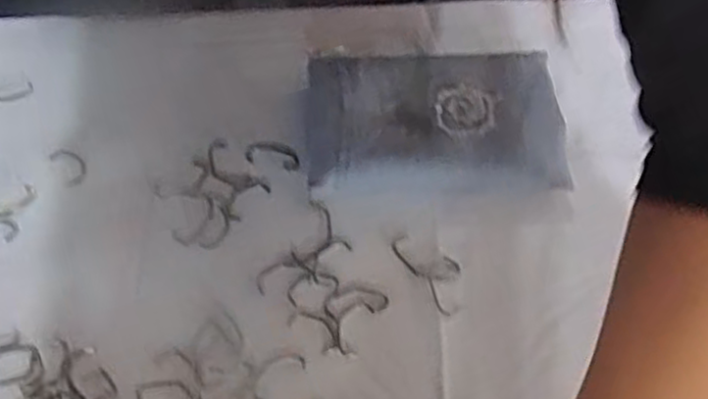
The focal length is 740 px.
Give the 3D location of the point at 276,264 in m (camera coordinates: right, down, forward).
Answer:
(-0.046, 0.039, 0.450)

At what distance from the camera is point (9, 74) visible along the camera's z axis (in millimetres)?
539

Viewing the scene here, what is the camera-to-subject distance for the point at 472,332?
0.419 meters

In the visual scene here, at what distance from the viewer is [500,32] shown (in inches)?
21.16

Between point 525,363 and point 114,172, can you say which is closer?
point 525,363

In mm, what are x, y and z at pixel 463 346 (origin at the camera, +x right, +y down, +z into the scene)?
(62, 83, 415)

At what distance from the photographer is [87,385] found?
0.411 meters

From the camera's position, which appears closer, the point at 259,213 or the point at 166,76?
the point at 259,213

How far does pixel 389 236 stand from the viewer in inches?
17.88

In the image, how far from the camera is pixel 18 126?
0.516m

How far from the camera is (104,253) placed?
0.455m

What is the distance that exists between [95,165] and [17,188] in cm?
4.9

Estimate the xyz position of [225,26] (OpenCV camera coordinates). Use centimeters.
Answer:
(-9.4, -12.7, 55.1)

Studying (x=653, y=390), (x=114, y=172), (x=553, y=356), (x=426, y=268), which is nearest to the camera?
(x=653, y=390)

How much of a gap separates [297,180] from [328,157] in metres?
0.035

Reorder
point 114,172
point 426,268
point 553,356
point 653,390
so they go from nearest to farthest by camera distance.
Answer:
point 653,390 → point 553,356 → point 426,268 → point 114,172

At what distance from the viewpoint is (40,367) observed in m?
0.419

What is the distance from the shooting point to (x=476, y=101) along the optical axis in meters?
0.468

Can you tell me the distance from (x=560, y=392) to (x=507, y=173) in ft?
0.446

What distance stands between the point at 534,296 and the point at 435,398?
8.5cm

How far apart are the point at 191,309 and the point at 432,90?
202 mm

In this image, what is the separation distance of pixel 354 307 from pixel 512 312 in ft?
0.301

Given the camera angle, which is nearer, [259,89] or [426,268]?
[426,268]
